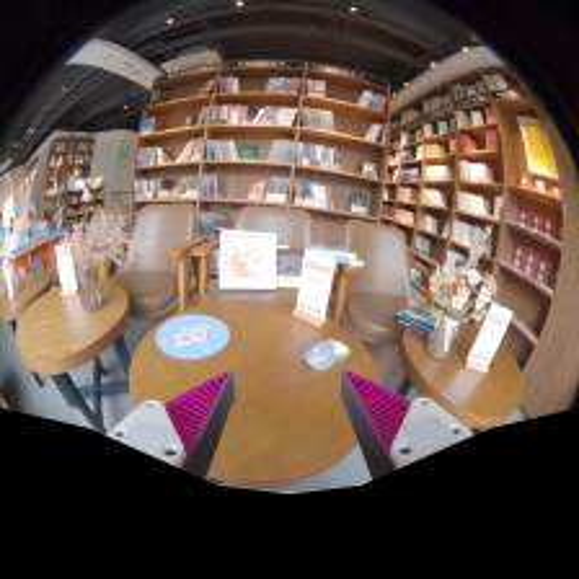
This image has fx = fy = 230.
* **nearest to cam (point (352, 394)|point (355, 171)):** point (352, 394)
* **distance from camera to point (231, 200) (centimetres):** 199
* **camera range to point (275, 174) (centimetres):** 211
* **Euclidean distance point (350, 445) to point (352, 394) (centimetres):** 29
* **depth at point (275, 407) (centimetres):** 39
